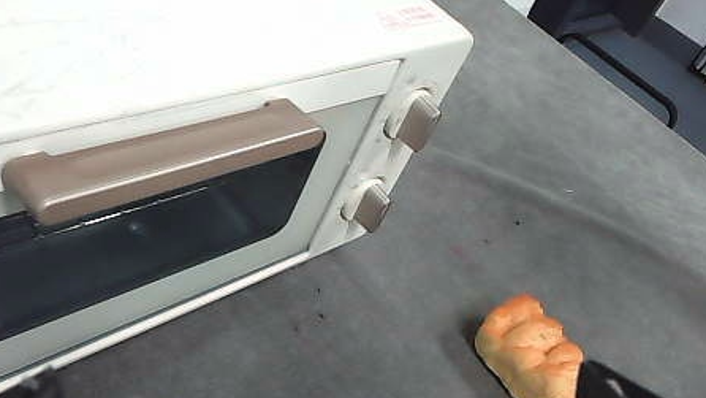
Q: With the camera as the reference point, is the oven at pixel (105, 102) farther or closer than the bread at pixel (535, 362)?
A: closer
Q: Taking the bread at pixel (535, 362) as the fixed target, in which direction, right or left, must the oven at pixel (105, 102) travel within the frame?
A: right
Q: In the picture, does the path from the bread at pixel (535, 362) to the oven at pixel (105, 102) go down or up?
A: up
